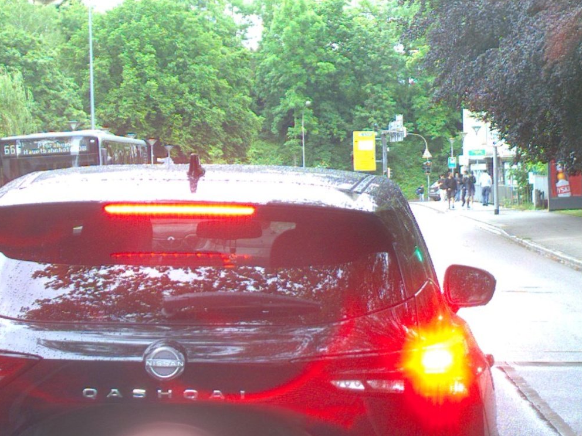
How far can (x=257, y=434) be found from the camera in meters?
5.13

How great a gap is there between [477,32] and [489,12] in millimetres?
702

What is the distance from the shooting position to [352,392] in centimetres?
523

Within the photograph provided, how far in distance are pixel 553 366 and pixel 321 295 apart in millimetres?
12662

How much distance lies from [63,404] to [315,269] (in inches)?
30.1

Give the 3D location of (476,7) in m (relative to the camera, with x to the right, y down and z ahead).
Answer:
(5.31, -6.00, 57.35)

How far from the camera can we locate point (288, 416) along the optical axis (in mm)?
5165

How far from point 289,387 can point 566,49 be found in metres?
46.5

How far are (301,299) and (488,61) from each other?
5116 centimetres

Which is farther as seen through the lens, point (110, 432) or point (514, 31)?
point (514, 31)

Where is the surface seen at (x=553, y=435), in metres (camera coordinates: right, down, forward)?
(1.67, 1.38, 12.75)

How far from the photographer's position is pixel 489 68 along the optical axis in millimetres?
56004

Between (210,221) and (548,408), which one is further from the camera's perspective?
(548,408)

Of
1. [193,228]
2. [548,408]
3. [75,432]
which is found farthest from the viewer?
[548,408]

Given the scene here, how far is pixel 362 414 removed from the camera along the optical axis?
5.12 metres

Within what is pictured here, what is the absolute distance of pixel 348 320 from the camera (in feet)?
16.8

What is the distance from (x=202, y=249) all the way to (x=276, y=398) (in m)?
0.42

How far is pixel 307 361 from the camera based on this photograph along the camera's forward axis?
519cm

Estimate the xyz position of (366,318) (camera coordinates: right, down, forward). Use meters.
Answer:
(0.20, 0.26, 5.26)

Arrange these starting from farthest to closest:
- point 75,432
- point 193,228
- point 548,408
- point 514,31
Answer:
point 514,31 → point 548,408 → point 193,228 → point 75,432

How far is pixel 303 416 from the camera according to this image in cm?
521

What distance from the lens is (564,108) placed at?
63.3 m

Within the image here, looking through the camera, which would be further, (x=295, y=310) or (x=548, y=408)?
(x=548, y=408)
